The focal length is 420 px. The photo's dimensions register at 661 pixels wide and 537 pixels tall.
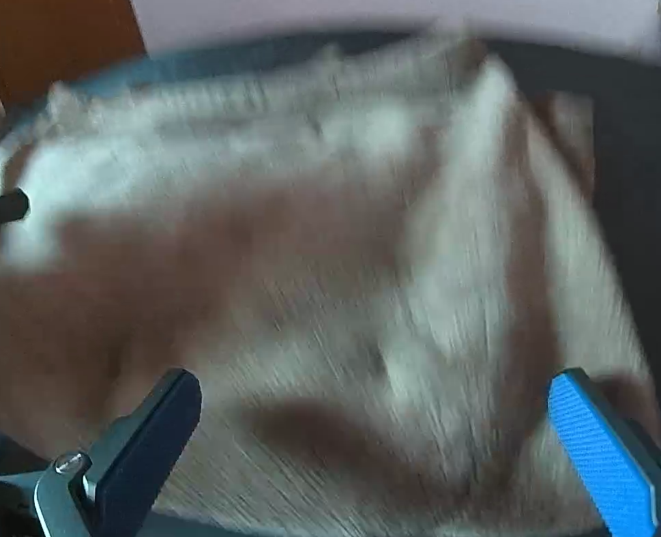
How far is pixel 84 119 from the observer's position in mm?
318

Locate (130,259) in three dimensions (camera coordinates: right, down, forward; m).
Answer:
(-0.098, -0.004, 0.191)

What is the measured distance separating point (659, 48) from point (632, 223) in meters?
1.522

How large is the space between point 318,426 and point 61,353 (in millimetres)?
127

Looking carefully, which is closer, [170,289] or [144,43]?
[170,289]

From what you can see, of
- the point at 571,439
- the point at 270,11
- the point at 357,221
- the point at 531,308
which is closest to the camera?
the point at 571,439

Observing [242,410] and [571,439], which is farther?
[242,410]

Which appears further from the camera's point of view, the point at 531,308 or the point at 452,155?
the point at 452,155

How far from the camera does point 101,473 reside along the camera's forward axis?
0.068 m

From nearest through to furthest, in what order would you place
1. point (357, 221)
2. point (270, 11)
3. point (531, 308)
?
1. point (531, 308)
2. point (357, 221)
3. point (270, 11)

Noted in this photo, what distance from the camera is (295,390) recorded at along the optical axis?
5.52 inches

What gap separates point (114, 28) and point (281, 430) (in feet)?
6.664

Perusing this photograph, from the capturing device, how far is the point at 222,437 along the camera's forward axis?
0.449 feet

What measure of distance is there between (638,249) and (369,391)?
0.516ft

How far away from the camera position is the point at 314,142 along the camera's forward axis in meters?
0.225

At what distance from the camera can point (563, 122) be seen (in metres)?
0.180

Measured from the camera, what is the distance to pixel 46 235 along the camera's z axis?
0.215m

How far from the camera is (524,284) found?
0.137 meters

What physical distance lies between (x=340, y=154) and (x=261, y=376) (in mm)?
120

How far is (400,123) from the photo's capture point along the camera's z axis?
8.69 inches

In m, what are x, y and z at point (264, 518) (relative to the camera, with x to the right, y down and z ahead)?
(-0.023, 0.079, 0.118)

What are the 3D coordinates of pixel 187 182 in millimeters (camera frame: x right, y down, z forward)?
(-77, -45, 216)

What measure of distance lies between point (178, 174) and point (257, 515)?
0.178 metres
